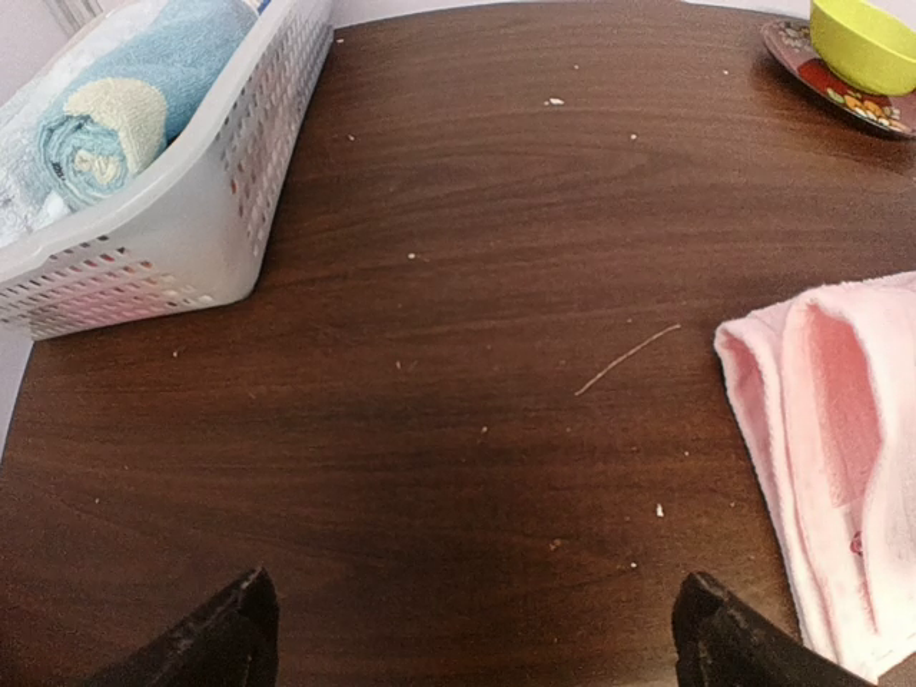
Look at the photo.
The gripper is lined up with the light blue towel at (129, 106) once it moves twelve centimetres to the left and eleven centimetres up.
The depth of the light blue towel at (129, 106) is twelve centimetres.
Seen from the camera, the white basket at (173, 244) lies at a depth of fifteen centimetres.
